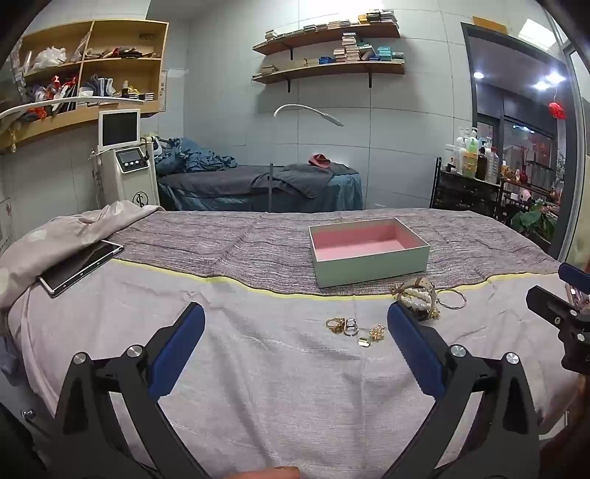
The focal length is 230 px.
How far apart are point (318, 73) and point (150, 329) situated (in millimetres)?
1828

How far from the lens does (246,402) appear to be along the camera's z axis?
0.17m

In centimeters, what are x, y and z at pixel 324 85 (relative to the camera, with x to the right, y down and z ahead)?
(23.1, -116.4, 143.8)

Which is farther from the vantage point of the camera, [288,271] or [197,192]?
[197,192]

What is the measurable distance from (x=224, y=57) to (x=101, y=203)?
191.5 cm

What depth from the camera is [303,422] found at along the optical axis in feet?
0.49

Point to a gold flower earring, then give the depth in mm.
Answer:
(376, 332), 242 mm

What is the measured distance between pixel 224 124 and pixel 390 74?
1.67m

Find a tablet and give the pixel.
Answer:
[81,267]

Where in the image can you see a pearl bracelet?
(419,299)

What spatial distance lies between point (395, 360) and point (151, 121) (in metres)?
3.00

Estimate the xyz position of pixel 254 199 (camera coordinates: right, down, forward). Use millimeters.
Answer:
(-210, -206, 1185)

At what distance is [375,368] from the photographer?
193mm

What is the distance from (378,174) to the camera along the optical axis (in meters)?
1.49

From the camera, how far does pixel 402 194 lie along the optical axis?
144.1 cm

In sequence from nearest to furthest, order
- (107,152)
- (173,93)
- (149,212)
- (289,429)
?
1. (289,429)
2. (149,212)
3. (107,152)
4. (173,93)

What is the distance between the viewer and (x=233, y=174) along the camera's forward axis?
1513 mm

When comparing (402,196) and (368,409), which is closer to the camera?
(368,409)

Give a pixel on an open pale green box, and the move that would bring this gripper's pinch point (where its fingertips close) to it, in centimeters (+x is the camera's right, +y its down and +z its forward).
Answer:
(369, 267), offset (11.8, 1.2, 21.0)

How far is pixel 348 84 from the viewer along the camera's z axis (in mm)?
1343

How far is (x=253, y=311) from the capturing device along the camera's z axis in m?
0.29
